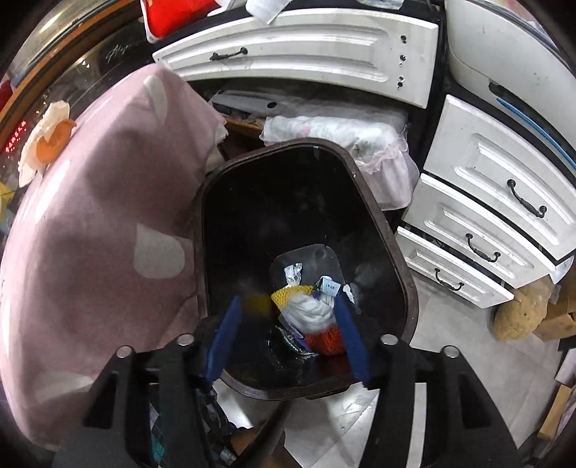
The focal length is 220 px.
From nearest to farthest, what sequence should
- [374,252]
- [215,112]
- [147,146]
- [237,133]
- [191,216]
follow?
[147,146]
[374,252]
[191,216]
[215,112]
[237,133]

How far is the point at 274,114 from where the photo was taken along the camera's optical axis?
510 millimetres

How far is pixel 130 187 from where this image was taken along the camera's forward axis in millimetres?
138

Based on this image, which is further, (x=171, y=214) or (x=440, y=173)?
(x=440, y=173)

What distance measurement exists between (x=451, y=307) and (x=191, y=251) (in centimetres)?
78.0

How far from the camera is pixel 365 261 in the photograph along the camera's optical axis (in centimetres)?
29.7

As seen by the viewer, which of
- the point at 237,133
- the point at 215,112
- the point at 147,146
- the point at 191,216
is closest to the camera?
the point at 147,146

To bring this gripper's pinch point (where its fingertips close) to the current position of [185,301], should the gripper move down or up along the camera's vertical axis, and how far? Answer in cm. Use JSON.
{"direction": "down", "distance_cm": 2.7}

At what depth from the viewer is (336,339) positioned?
0.320m

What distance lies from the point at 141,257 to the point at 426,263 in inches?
24.75

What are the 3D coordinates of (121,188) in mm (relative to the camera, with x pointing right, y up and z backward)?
(-125, 40, -127)

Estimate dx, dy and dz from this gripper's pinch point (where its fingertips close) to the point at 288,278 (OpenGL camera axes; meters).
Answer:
(-0.004, -0.044, -0.361)

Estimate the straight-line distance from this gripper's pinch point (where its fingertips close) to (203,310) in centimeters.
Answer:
11.7

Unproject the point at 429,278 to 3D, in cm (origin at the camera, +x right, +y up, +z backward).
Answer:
(43.1, -11.2, -57.6)

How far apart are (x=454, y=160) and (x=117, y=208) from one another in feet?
1.489

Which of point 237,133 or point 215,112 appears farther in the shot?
point 237,133

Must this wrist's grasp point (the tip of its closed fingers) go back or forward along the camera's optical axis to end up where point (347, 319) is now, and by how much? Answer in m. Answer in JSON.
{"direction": "back", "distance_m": 0.035}

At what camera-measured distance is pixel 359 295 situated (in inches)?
14.92

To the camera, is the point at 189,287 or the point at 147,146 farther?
the point at 189,287

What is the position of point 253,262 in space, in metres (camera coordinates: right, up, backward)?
(-0.071, -0.041, -0.437)

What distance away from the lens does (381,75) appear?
0.781 ft

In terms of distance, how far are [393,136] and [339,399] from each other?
0.716m

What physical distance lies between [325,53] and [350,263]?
15.09 inches

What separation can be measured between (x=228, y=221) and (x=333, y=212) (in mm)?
173

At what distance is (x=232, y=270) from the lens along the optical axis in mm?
311

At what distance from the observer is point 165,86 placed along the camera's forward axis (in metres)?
0.184

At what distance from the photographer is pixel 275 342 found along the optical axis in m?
0.370
